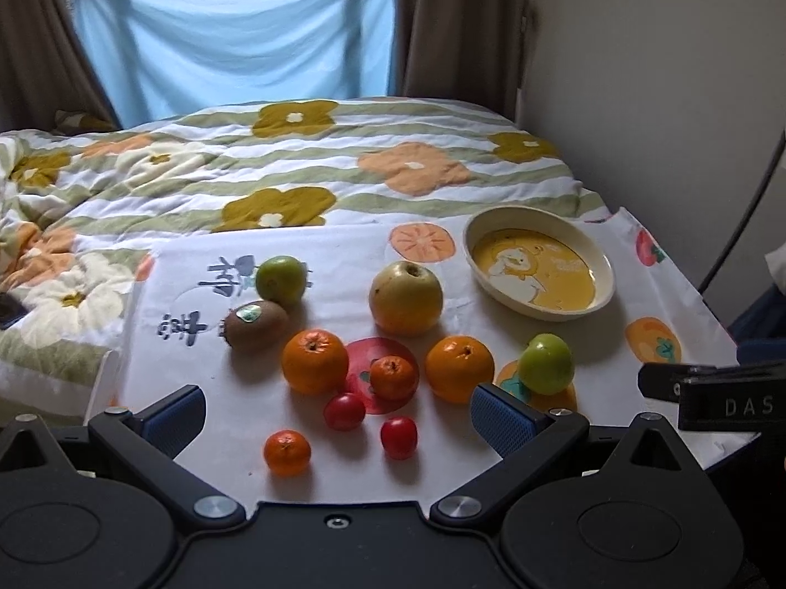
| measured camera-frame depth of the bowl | 501 millimeters |
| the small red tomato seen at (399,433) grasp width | 28 millimeters |
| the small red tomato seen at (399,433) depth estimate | 298 millimeters |
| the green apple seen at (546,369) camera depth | 318 millimeters |
